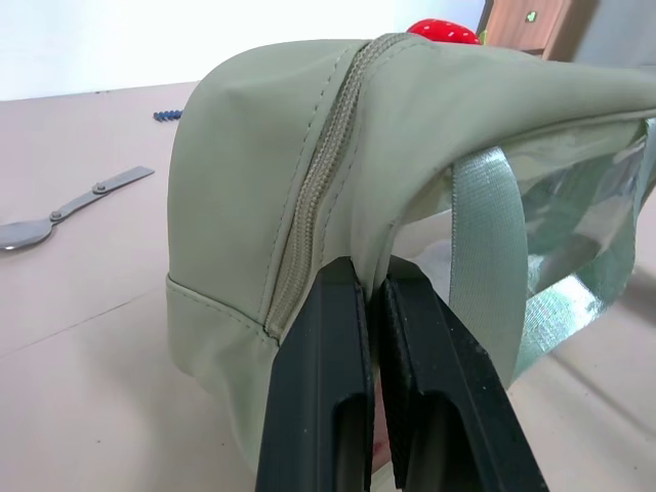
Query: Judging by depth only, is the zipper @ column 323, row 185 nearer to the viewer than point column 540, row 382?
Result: Yes
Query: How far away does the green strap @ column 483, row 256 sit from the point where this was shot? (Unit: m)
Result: It's 0.101 metres away.
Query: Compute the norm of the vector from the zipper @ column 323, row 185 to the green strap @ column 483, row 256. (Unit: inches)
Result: Roughly 1.7 inches in a straight line.
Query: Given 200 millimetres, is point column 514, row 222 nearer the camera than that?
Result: Yes
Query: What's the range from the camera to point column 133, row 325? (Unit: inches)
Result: It's roughly 9.1 inches from the lens.
